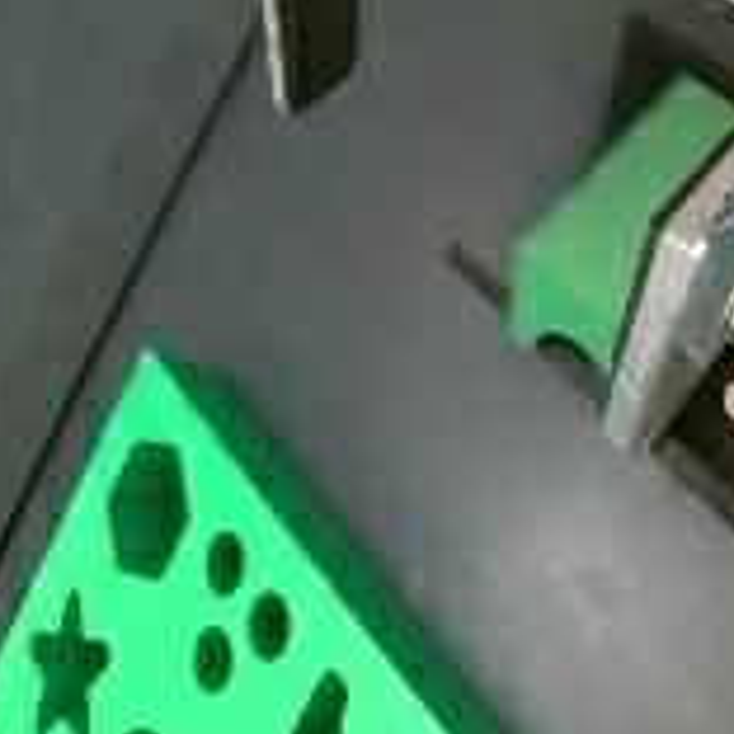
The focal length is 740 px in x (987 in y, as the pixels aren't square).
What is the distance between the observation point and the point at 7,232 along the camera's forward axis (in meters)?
0.431

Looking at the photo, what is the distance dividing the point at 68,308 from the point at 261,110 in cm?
14.5

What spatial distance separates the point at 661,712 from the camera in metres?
0.282

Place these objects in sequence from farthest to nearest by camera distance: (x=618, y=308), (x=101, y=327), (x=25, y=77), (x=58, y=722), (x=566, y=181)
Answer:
(x=101, y=327) > (x=25, y=77) > (x=58, y=722) > (x=566, y=181) > (x=618, y=308)

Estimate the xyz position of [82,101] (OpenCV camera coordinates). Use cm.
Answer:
(-15.9, -11.2, 42.2)

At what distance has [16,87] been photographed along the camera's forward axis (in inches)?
16.32

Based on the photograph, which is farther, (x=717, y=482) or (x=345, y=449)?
(x=345, y=449)

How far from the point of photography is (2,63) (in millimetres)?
411

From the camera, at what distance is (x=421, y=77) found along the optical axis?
1.243ft

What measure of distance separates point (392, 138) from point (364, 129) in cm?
1.8

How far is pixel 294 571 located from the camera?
315 mm

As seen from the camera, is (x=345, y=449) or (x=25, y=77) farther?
(x=25, y=77)

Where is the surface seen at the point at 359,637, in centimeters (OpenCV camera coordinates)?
(-0.2, 8.1, 29.5)

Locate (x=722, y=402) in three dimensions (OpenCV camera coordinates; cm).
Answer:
(14.0, 1.0, 28.1)

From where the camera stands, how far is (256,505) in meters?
0.329

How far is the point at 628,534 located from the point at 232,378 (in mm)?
217

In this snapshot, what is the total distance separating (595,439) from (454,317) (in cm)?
8.0

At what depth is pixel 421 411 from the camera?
0.351m

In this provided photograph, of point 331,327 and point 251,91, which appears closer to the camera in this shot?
point 331,327

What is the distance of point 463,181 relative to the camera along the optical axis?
0.358 metres

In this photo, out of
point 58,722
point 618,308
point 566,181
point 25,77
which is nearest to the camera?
point 618,308

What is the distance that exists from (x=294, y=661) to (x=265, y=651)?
0.068 ft

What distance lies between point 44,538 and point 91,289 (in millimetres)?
120
